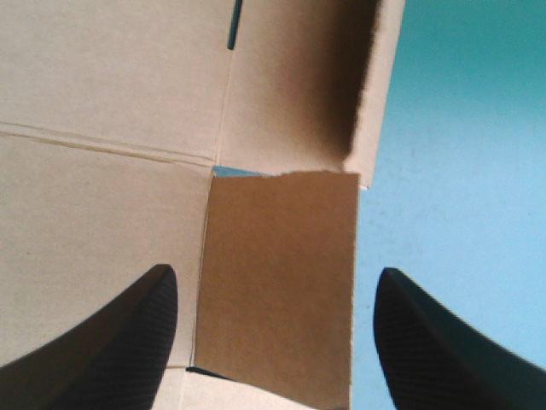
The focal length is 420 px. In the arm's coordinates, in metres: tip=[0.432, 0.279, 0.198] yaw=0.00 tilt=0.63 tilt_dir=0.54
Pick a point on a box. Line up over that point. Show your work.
Box: pixel (128, 96)
Spot straight below the gripper: (168, 239)
Error right in the image ≈ -0.019 m
Error up in the image ≈ 0.066 m
Image right, in the arm's axes = (cos(yaw), sin(yaw)) = (cos(0.00), sin(0.00)) = (1.000, 0.000)
Image up, in the arm's axes = (-sin(yaw), cos(yaw)) = (0.000, 1.000)
Move = error right × image right + error up × image up = -0.019 × (1.000, 0.000) + 0.066 × (0.000, 1.000) = (-0.019, 0.066) m
Target = tip + move = (0.432, 0.279) + (-0.019, 0.066) = (0.413, 0.345) m
Length of the move = √((-0.019)² + 0.066²) = 0.069 m
Already lined up (within 0.02 m)? 0.069 ≥ 0.02, so no
